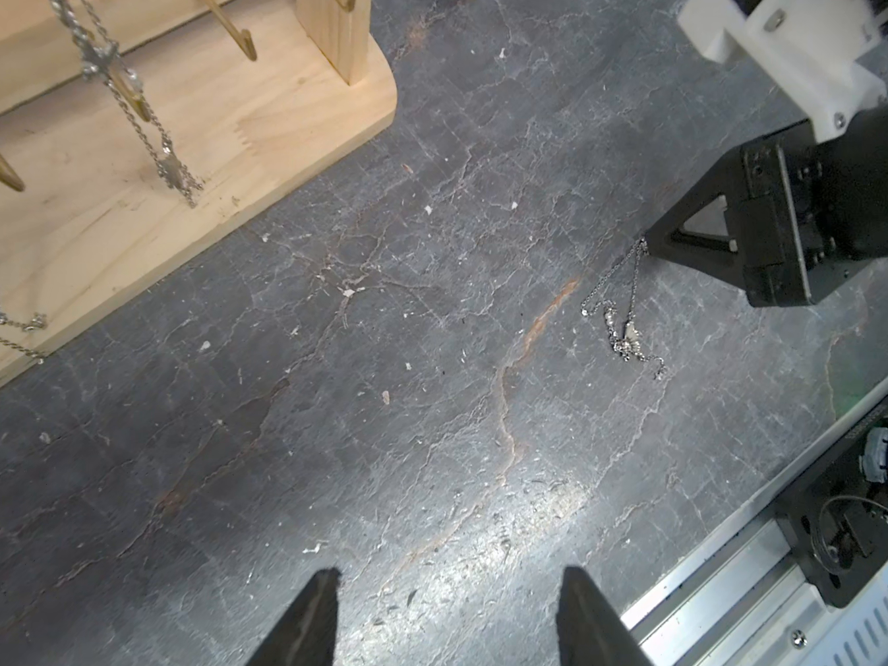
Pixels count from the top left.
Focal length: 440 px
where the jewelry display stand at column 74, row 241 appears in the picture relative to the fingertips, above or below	above
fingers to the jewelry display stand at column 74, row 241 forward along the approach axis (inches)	5
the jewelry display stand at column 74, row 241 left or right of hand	left
